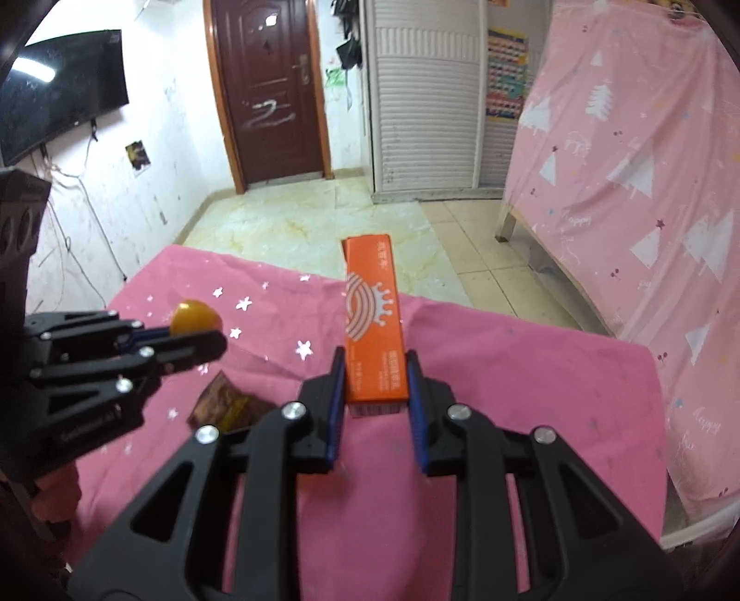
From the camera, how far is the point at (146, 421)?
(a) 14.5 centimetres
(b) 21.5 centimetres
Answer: a
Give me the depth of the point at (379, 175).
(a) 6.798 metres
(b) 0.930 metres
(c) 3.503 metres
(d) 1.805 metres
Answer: d
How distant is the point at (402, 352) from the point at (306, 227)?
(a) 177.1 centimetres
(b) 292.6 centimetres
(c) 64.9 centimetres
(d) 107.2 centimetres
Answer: a
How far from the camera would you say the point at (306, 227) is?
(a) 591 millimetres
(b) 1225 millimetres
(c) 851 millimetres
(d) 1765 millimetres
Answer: d
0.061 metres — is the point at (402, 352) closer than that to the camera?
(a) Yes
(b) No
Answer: b
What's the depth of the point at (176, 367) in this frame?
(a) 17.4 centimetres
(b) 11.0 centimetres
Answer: b
